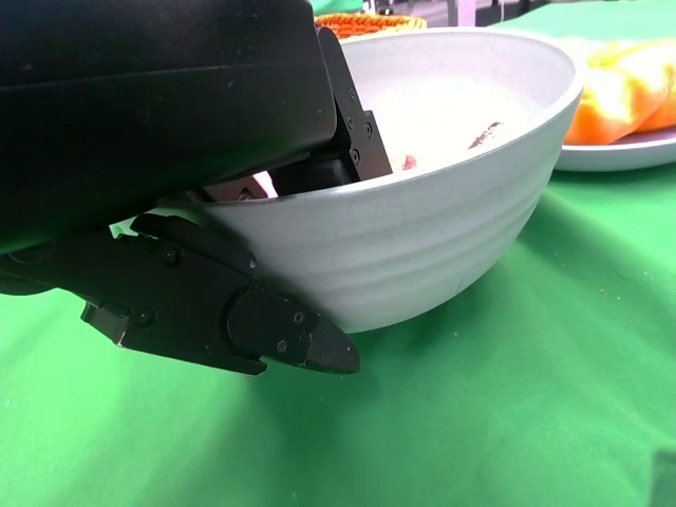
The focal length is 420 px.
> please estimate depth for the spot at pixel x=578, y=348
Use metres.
Its depth is about 0.160 metres.
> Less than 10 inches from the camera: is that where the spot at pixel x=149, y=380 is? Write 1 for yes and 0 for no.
1
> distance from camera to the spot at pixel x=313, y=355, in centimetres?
Looks like 12.7 centimetres.
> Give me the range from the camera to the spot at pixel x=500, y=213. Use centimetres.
13.1 centimetres or so.
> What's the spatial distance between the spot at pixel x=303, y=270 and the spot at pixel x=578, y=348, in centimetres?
Best guess: 11.3 centimetres.
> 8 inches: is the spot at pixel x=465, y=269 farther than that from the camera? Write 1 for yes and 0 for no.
0
